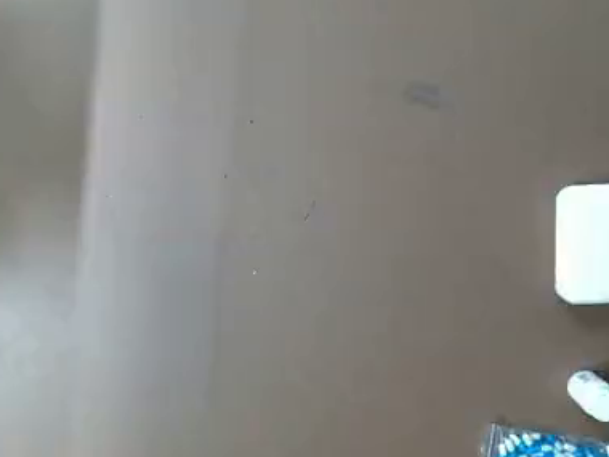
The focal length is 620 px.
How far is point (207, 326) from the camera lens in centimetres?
60.7

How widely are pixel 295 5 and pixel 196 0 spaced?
9.0 cm

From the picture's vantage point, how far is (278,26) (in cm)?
58.3

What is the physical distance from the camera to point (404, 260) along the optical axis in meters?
0.590

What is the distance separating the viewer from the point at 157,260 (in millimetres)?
605

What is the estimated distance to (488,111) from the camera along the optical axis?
1.891 feet

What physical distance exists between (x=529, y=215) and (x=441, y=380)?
18.1 centimetres

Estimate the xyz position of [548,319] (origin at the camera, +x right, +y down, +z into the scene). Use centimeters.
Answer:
(23.8, 8.9, 58.6)

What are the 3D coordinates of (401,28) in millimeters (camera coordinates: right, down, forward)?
(89, -181, 576)

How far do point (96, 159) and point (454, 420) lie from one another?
429 mm

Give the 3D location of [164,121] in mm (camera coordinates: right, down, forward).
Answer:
(-130, -99, 595)

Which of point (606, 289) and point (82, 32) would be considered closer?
point (606, 289)

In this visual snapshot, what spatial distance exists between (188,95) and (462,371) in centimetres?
37.1

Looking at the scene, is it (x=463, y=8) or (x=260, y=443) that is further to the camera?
(x=260, y=443)

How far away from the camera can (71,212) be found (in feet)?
1.991

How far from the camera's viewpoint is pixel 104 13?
592 mm

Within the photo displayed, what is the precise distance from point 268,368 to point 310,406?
0.057 metres

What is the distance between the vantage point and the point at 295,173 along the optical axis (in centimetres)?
59.1

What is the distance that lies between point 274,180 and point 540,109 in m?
0.255

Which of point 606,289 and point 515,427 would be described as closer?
point 606,289

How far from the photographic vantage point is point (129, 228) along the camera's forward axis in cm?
60.5
